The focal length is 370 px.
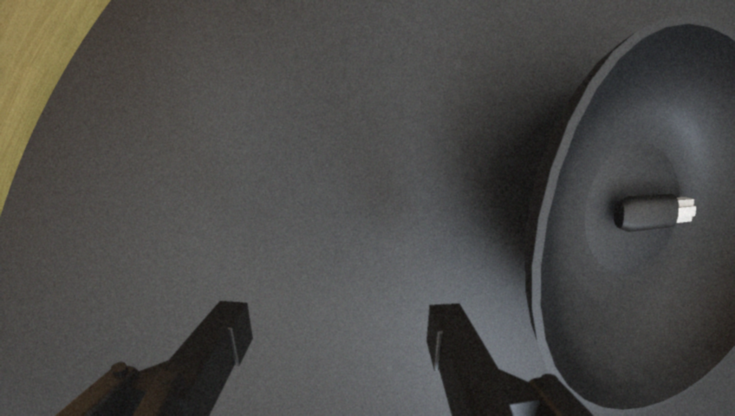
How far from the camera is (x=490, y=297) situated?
6.40 inches

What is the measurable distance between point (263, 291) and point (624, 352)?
0.597 feet

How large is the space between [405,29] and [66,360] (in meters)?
0.300

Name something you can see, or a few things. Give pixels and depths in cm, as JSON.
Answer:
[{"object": "plug", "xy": [652, 211], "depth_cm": 13.6}]

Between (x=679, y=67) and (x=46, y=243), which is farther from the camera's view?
(x=46, y=243)

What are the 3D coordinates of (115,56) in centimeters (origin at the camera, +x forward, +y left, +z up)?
(14.2, 12.6, 7.6)

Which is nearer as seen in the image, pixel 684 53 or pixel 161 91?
pixel 684 53

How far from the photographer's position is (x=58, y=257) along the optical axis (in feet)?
0.546

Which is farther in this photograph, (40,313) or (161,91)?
(40,313)

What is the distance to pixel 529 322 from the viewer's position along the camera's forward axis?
16.5 cm

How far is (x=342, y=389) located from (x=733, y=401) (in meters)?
0.375

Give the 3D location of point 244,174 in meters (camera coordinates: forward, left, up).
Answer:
(0.153, 0.054, 0.015)

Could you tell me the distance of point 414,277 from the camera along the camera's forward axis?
161 millimetres

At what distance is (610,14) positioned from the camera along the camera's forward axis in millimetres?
132

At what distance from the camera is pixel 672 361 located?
0.130m

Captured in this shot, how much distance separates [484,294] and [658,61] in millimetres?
133

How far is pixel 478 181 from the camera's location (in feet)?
0.497

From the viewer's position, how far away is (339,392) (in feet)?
0.578
